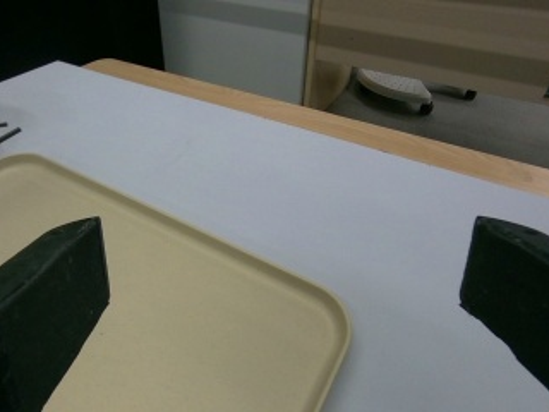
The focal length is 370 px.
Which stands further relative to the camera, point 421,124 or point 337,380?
point 421,124

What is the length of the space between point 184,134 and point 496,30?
1.138 meters

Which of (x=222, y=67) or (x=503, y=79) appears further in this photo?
(x=222, y=67)

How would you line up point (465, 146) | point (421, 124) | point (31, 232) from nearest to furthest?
point (31, 232), point (465, 146), point (421, 124)

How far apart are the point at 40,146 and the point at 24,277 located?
1.359ft

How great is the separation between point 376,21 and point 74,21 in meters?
1.037

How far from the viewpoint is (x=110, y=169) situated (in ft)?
1.224

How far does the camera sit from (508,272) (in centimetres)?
8.1

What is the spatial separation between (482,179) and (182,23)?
1507mm

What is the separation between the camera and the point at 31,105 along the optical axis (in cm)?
47.6

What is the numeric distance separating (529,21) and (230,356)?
131.1cm

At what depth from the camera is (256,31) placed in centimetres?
145.9

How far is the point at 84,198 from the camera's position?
0.333m

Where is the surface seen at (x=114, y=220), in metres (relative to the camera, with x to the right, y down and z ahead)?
(-0.139, 0.013, 0.313)

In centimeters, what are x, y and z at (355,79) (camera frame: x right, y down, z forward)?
(44.2, -69.0, 206.9)

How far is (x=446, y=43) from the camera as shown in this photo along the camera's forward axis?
122.4cm

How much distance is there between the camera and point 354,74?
6.703 feet

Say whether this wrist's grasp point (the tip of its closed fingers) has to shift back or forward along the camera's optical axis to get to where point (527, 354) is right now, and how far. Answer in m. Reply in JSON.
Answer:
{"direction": "back", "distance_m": 0.034}

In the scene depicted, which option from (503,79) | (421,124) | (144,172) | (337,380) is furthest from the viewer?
(421,124)

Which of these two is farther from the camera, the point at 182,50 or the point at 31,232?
the point at 182,50

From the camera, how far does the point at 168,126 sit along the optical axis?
44.5cm

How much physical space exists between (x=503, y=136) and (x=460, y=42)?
2.041ft

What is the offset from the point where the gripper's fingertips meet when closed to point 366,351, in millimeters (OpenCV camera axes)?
(56, 85, 126)

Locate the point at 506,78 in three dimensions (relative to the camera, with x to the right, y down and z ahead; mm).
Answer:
(724, -400, 1209)

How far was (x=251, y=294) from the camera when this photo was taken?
0.867 ft

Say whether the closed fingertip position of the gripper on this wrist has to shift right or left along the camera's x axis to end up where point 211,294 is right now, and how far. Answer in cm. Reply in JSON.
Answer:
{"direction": "left", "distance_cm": 4.6}

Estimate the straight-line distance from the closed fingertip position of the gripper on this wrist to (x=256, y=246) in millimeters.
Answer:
192
